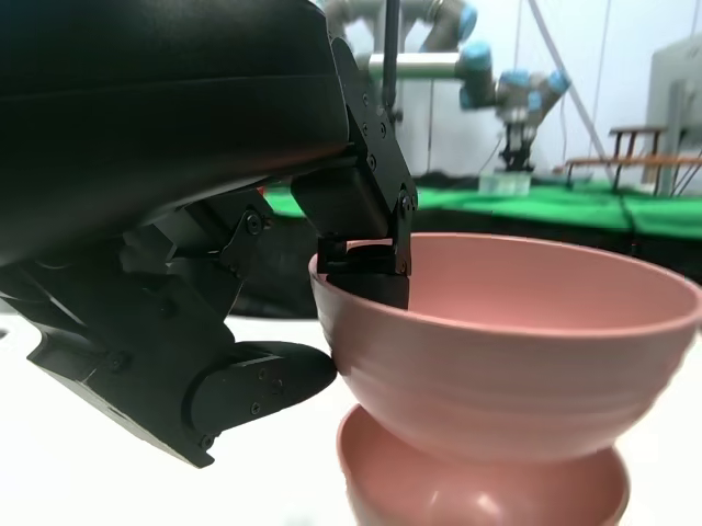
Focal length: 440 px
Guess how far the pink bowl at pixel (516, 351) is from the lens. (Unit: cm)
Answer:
9.6
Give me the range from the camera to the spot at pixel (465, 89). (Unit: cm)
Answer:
120.4
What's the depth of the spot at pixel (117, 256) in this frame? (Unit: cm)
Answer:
8.1
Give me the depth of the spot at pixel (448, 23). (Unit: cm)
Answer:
155.3
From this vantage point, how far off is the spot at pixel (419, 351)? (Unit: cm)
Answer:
10.5
